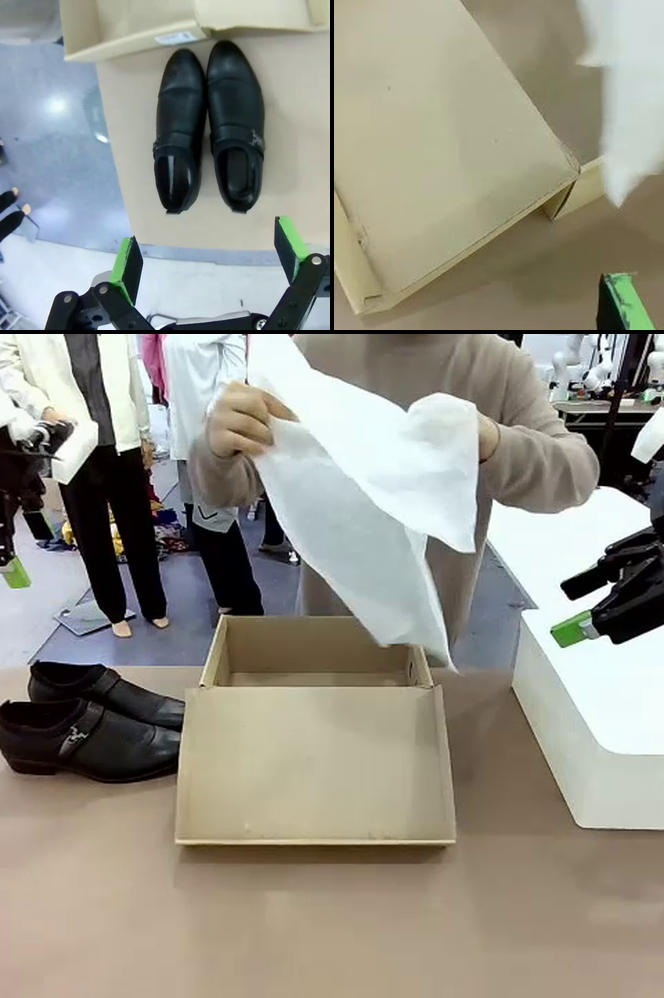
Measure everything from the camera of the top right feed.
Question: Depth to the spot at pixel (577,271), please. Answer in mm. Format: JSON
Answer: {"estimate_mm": 483}

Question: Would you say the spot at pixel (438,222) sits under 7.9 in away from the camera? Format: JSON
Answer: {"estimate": false}

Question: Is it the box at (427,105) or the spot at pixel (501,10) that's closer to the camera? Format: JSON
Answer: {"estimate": "box at (427,105)"}

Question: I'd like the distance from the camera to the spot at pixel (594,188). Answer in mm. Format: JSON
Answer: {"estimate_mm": 473}

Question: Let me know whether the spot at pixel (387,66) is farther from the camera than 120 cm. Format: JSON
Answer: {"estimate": false}

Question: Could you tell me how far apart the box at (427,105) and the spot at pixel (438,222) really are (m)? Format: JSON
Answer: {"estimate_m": 0.10}

